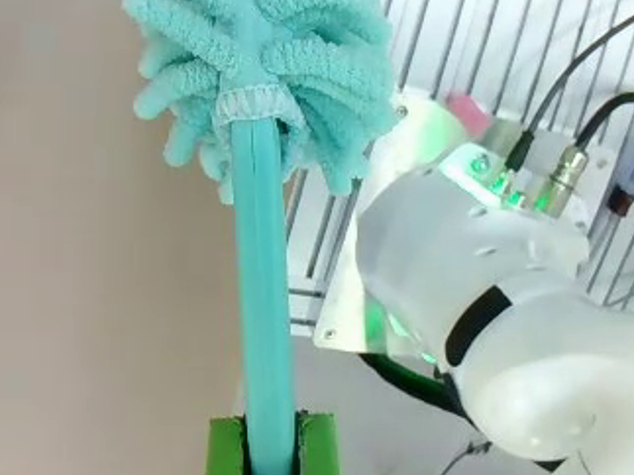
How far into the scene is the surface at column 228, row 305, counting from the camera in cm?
45.1 centimeters.
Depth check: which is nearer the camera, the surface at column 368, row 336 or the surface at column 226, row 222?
The surface at column 226, row 222.
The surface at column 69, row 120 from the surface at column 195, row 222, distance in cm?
9.7 centimeters.
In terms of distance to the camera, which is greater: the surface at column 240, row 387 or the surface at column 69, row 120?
The surface at column 240, row 387.
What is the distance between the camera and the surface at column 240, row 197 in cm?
13.3 centimeters.
